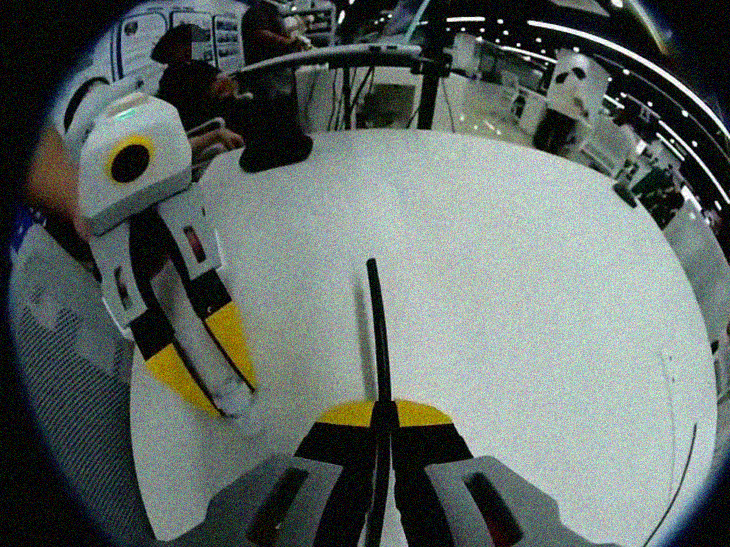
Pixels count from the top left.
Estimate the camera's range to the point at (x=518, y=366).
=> about 0.139 metres
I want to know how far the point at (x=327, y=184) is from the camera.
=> about 0.237 metres
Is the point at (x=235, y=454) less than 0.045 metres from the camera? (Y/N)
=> N
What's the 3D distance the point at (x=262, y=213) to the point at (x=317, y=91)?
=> about 1.304 metres
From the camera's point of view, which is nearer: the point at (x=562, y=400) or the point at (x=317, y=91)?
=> the point at (x=562, y=400)
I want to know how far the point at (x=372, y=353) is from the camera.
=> about 0.143 metres
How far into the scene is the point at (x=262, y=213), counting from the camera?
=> about 0.210 metres
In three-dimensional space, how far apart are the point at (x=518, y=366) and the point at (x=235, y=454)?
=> about 0.192 metres
